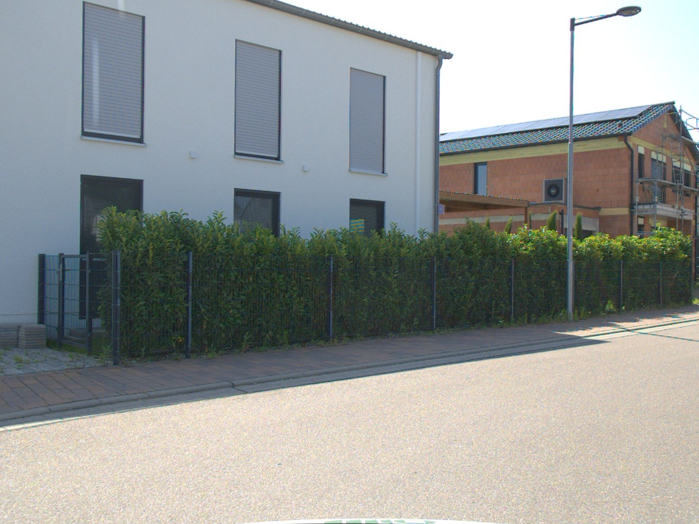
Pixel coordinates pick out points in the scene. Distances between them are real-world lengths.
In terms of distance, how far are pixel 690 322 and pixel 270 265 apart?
10.6 meters

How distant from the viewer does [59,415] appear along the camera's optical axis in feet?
21.0

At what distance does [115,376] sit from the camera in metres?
7.97

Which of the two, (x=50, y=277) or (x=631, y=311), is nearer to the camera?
(x=50, y=277)

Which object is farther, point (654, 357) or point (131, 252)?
point (654, 357)

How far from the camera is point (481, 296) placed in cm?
1391

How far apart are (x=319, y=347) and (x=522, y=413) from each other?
429cm

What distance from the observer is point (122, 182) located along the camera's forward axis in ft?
38.8

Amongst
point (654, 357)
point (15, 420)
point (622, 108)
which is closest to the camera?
point (15, 420)

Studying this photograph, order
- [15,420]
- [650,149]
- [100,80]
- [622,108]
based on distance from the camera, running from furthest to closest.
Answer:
[622,108], [650,149], [100,80], [15,420]

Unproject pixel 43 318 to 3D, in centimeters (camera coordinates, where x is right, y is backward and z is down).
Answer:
(-473, -1085, 82)

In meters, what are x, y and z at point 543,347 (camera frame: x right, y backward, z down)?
(3.14, -11.48, 1.33)

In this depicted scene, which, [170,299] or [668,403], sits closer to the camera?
[668,403]

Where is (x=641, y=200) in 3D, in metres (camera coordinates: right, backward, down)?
(12.00, -29.13, -2.43)

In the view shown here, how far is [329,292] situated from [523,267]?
5.37 metres

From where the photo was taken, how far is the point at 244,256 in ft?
32.9

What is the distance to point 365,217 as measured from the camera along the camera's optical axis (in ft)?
50.7

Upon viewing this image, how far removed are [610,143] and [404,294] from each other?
1924cm

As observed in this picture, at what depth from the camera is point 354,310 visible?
1163cm

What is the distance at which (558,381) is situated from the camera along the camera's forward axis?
8.59 metres

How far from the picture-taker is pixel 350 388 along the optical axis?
791 centimetres

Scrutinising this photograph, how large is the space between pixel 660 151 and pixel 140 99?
25673 mm

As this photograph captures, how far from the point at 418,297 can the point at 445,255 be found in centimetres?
112
